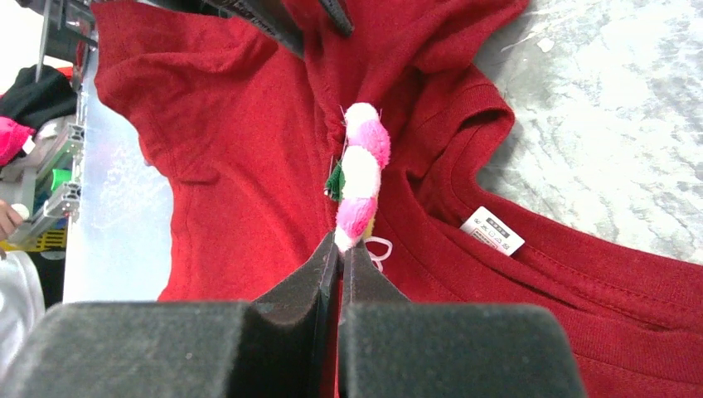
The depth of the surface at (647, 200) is 0.15 metres.
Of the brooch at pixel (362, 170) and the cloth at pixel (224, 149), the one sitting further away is the cloth.
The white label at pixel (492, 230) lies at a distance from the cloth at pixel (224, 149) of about 0.27 metres.
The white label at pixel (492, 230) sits 0.17 metres from the camera.
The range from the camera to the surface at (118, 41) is 0.34 metres.
